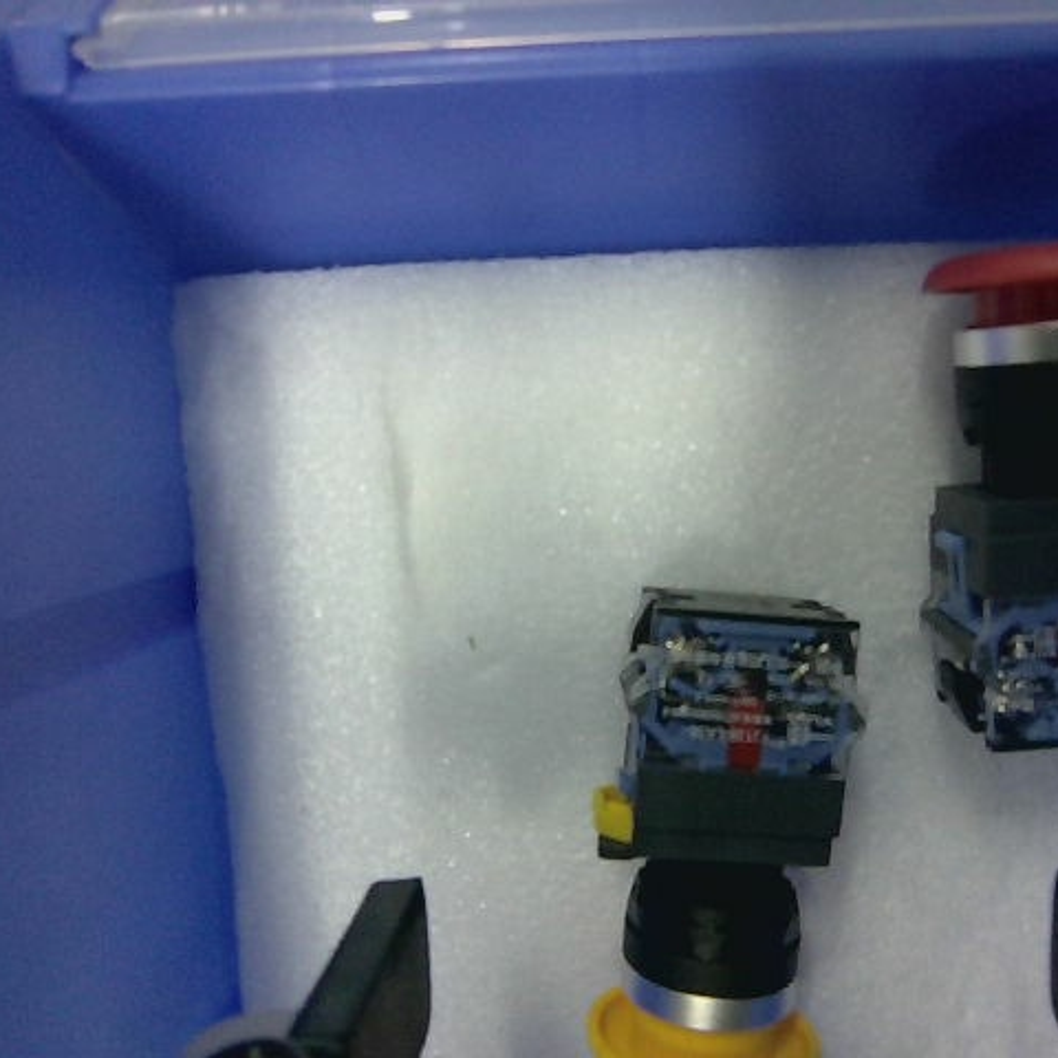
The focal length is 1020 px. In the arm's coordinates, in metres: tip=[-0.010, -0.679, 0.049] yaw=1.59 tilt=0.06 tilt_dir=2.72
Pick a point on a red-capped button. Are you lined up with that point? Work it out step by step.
Red-capped button: pixel (1050, 281)
Going straight down, the gripper lands at: (728, 886)
Error right in the picture ≈ 0.051 m
Error up in the picture ≈ 0.096 m
Picture right, in the arm's axes = (cos(yaw), sin(yaw)) = (cos(1.59), sin(1.59)) = (-0.019, 1.000)
Picture up, in the arm's axes = (-sin(yaw), cos(yaw)) = (-1.000, -0.019)
Move = error right × picture right + error up × picture up = 0.051 × (-0.019, 1.000) + 0.096 × (-1.000, -0.019) = (-0.097, 0.049) m
New position = tip + move = (-0.010, -0.679) + (-0.097, 0.049) = (-0.107, -0.630) m
Distance to move = √((-0.097)² + 0.049²) = 0.109 m
Lined up (within 0.02 m)? 0.109 ≥ 0.02, so no
